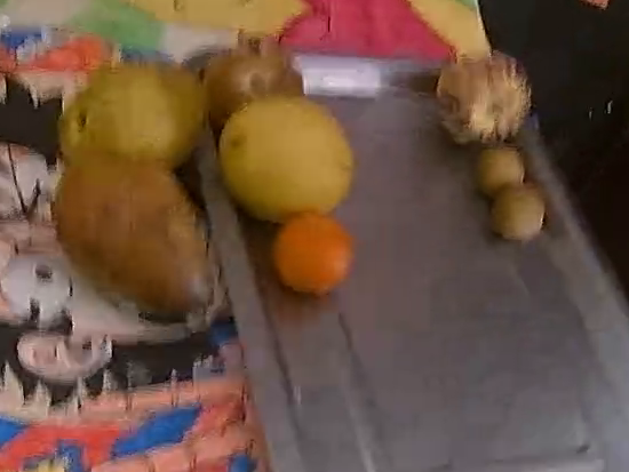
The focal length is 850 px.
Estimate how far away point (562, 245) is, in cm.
43.0
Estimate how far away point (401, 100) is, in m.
0.476
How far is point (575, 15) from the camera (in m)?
0.964
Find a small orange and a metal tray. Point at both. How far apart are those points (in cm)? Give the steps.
Small orange: pixel (313, 252), depth ≈ 35.8 cm
Metal tray: pixel (472, 391), depth ≈ 36.5 cm
Offset in the image plane ≈ 9.3 cm
Depth offset = 36.5 − 35.8 = 0.7 cm
Total distance = √(offset in the image plane² + depth offset²) = √(9.3² + 0.7²) = 9.3 cm
